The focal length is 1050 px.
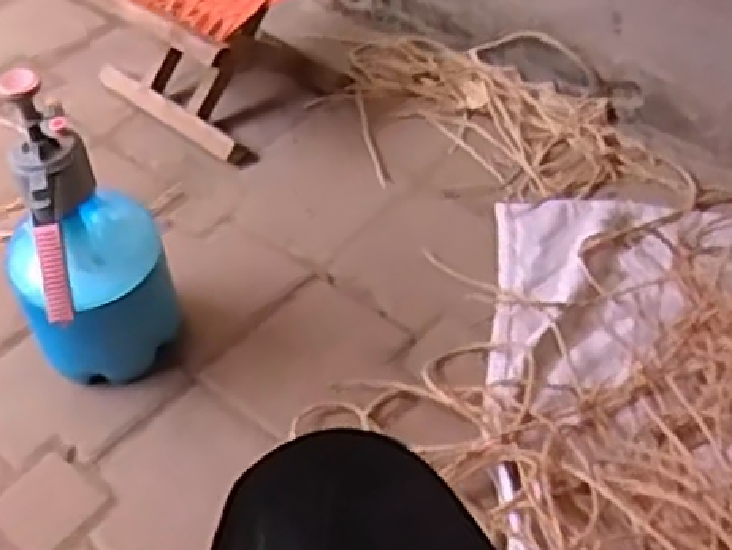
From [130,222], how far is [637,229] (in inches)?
23.20

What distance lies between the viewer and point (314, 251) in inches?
49.98

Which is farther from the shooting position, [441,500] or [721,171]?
[721,171]

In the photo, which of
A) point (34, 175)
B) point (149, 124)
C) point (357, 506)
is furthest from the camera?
point (149, 124)

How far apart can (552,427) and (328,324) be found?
29.4 cm

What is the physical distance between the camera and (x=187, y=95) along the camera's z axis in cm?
145.2

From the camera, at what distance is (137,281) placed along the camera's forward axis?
104.2 cm

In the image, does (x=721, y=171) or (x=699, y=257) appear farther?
(x=721, y=171)

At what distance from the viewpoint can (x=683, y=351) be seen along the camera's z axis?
3.732 ft

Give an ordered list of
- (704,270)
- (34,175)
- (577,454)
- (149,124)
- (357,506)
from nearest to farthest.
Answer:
(357,506), (34,175), (577,454), (704,270), (149,124)

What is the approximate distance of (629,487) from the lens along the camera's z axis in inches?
39.84

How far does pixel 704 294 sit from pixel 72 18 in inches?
41.63

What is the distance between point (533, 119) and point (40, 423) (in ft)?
2.459

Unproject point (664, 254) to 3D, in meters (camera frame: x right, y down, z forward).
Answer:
(0.341, -0.024, 1.244)

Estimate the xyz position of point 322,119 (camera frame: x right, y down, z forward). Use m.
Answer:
(-0.063, -0.223, 1.504)

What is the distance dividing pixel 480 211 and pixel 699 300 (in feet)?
0.918

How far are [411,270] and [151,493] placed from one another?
1.340 feet

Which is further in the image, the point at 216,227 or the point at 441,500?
the point at 216,227

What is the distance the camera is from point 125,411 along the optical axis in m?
1.108

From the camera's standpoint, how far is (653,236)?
1251 millimetres

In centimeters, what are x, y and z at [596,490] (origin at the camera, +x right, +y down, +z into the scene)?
(20.9, 19.7, 98.5)

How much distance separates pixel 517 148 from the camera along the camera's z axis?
1.397 metres

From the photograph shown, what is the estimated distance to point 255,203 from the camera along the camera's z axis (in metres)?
1.328
